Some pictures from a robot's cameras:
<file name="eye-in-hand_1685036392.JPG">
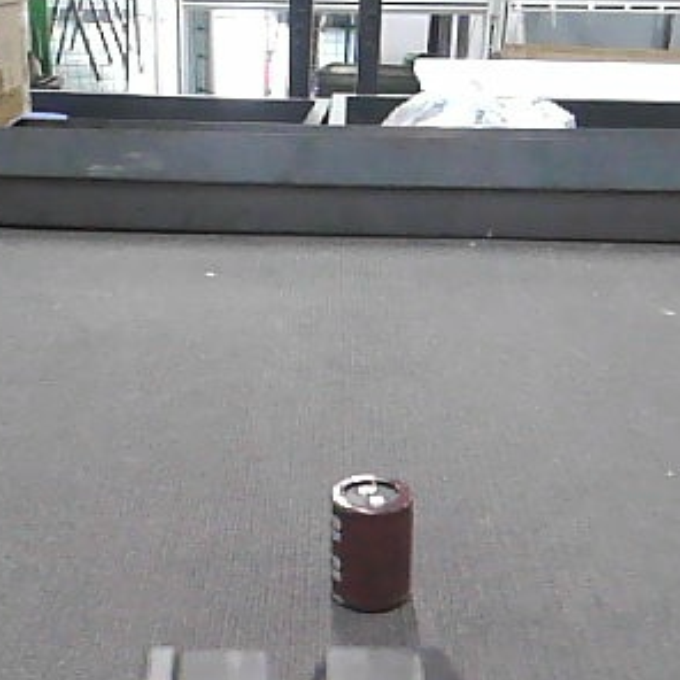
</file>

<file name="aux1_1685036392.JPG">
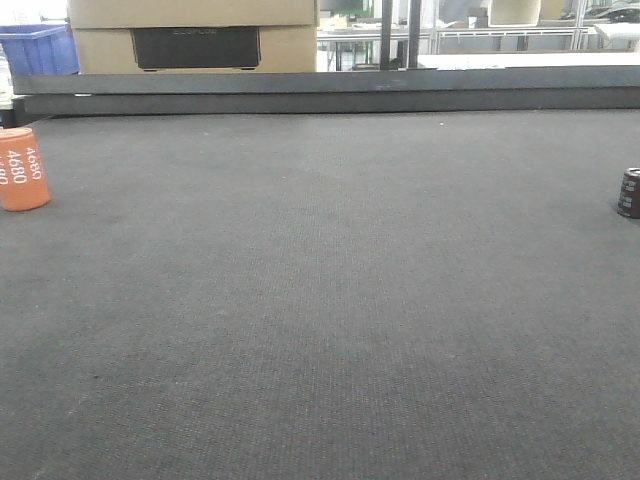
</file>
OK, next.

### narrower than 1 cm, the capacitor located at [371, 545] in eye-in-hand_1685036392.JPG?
no

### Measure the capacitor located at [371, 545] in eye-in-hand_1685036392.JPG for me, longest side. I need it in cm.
approximately 4.9 cm

